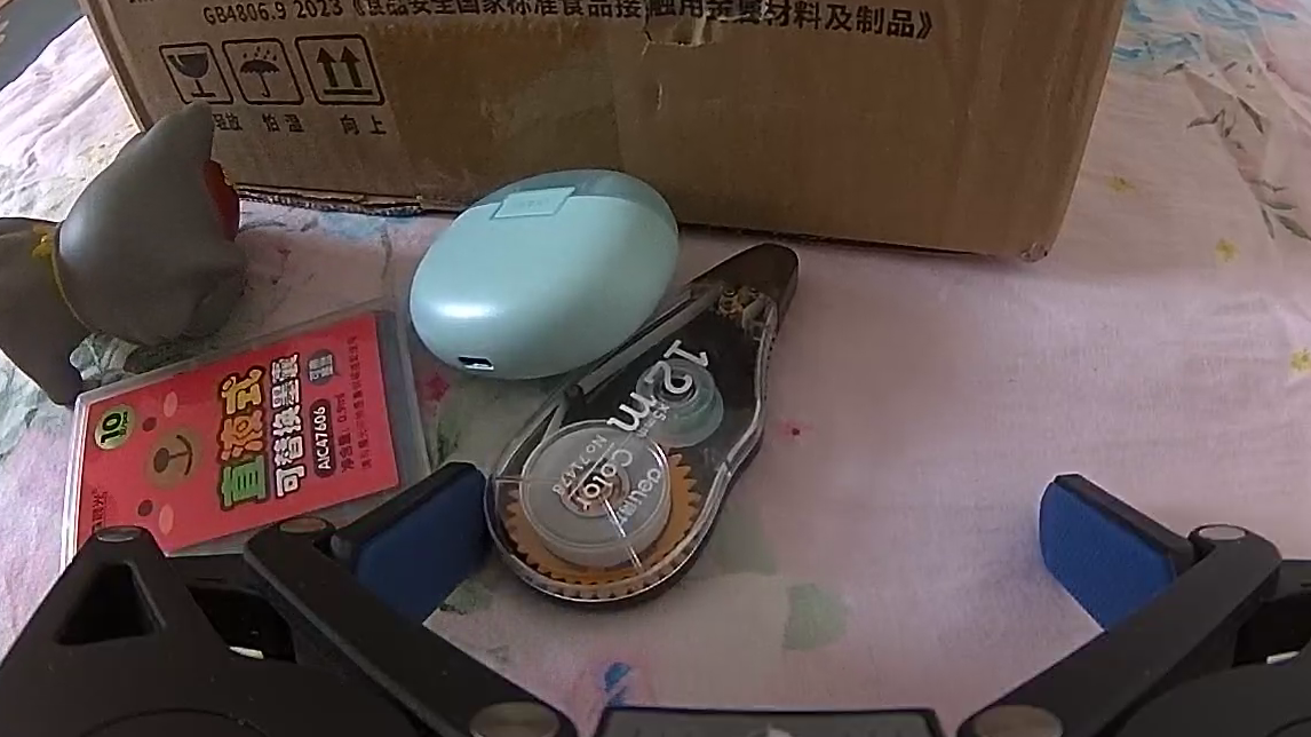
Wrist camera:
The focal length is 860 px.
If the photo is cropped starting at the upper edge, would the grey figurine be removed before the correction tape dispenser?

Yes.

In the image, which direction should the red refill pack be nudged to increase its distance from the correction tape dispenser, right or left?

Left.

The correction tape dispenser is not as close as the grey figurine to which side edge of the photo, left or right?

Left.

Drag the red refill pack horizontally toward the nearest side edge of the frame. Which of its sides is at the front, right or left?

Left.

If pixel rows were numbered from the bottom of the photo upward, which of the grey figurine or the correction tape dispenser would sit on a lower-numbered row?

The correction tape dispenser.

Which side of the image centre has room free of the grey figurine, right or left?

Right.

